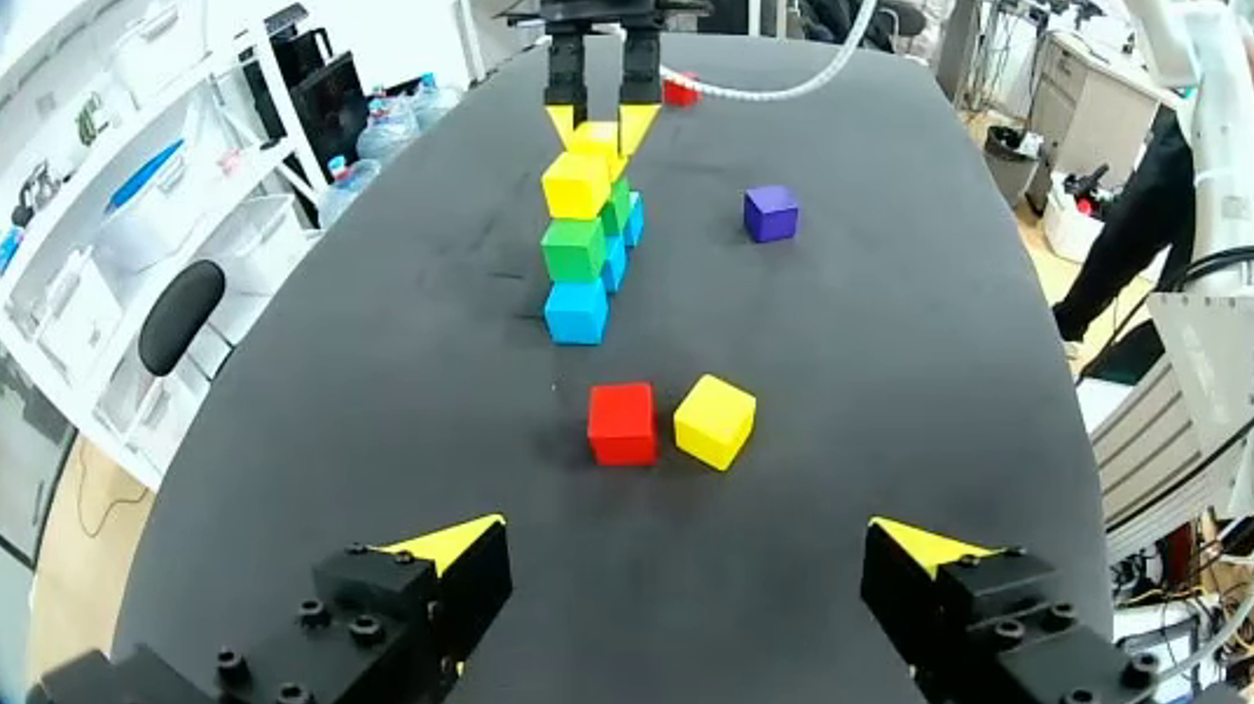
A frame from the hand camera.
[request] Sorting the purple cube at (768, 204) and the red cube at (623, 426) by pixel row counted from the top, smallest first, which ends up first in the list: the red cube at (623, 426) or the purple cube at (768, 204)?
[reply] The purple cube.
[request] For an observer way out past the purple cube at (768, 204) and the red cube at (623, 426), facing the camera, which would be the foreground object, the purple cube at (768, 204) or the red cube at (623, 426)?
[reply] The purple cube.
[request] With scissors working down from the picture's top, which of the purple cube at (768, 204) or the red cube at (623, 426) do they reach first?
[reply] The purple cube.
